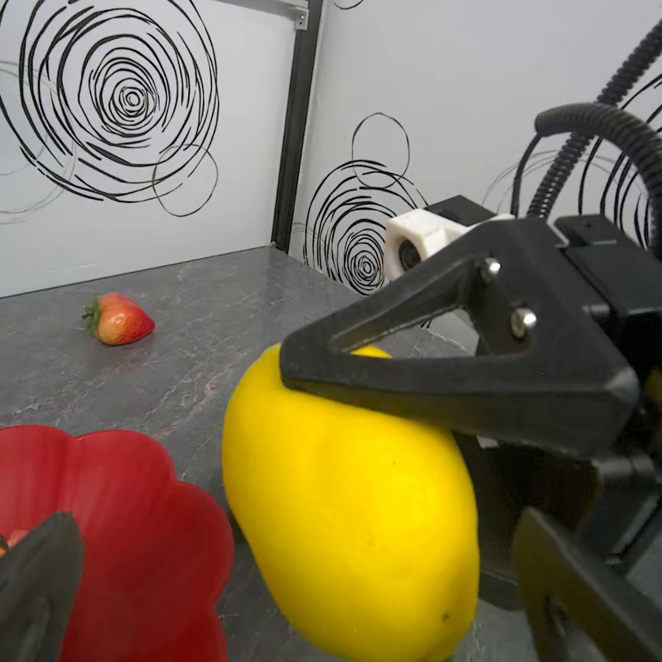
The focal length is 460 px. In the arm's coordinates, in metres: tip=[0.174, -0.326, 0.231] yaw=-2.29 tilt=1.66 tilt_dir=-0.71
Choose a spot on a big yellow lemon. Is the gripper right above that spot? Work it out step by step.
Big yellow lemon: at (350, 514)
Spot straight below the gripper: below the picture
Offset right in the picture ~ 0.013 m
Offset up in the picture ~ 0.010 m
Picture right, in the arm's axes = (cos(yaw), sin(yaw)) = (cos(-2.29), sin(-2.29)) = (-0.659, -0.752)
Picture up, in the arm's axes = (-sin(yaw), cos(yaw)) = (0.752, -0.659)
Move = offset right * picture right + offset up * picture up = 0.013 * (-0.659, -0.752) + 0.010 * (0.752, -0.659) = (-0.001, -0.016) m
Goal = tip + move = (0.174, -0.326) + (-0.001, -0.016) = (0.173, -0.342) m
Length of the move = sqrt((-0.001)**2 + (-0.016)**2) = 0.016 m
Lined up (within 0.02 m)? 0.016 < 0.02, so yes
